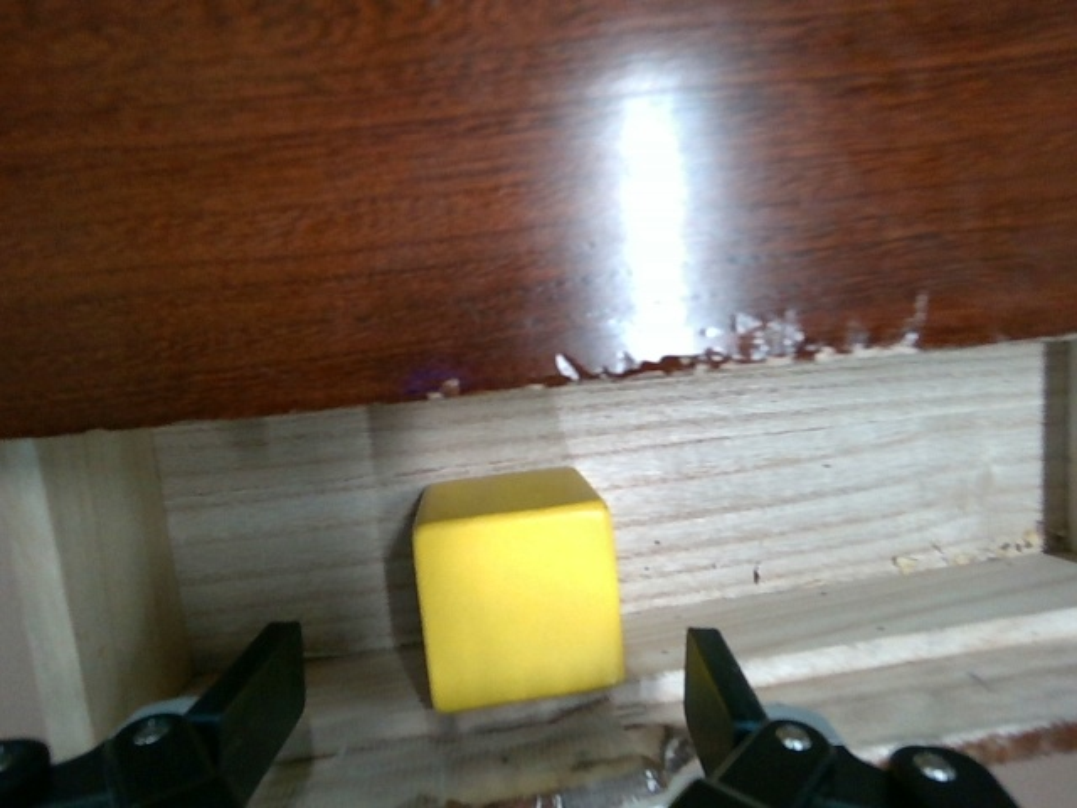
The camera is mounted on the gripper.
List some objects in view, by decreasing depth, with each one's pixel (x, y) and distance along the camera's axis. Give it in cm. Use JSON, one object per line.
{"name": "wooden drawer", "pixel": [877, 541], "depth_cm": 22.1}
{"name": "yellow cube", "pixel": [517, 576], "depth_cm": 15.7}

